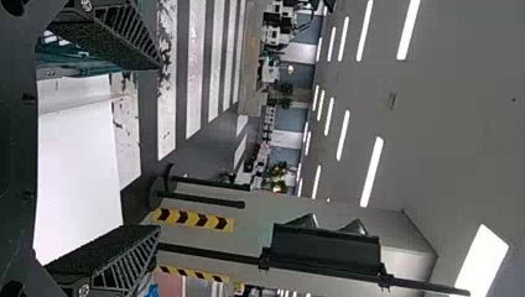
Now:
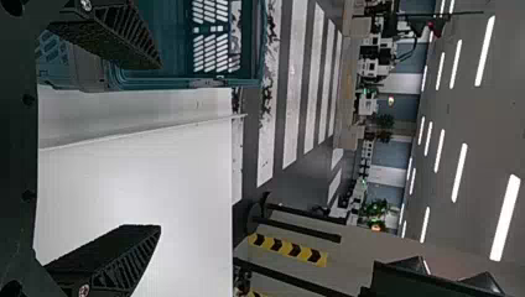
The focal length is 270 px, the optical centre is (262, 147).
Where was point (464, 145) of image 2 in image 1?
[347, 111]
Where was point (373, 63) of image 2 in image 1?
[275, 31]
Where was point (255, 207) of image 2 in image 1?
[158, 181]
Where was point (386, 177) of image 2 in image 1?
[287, 140]
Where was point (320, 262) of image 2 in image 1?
[226, 229]
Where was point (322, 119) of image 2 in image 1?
[226, 85]
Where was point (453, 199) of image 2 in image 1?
[338, 159]
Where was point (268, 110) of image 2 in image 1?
[166, 77]
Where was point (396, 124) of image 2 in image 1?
[295, 91]
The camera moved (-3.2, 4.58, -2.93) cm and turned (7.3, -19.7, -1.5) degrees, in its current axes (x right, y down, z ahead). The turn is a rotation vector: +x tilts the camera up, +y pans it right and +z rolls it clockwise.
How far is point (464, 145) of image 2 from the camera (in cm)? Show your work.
Same point in image 1: (347, 111)
Lens distortion: small
Corrected for the turn = (347, 111) rotated by (-7.3, 19.7, 1.5) degrees = (466, 146)
Disparity in x = 466 - 464 = 2 px, too small to triangulate
Depth ≈ 540.6 cm
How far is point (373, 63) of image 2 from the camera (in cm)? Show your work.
Same point in image 1: (275, 31)
Lens distortion: small
Corrected for the turn = (275, 31) rotated by (-7.3, 19.7, 1.5) degrees = (374, 64)
Disparity in x = 374 - 373 = 1 px, too small to triangulate
Depth ≈ 835.6 cm
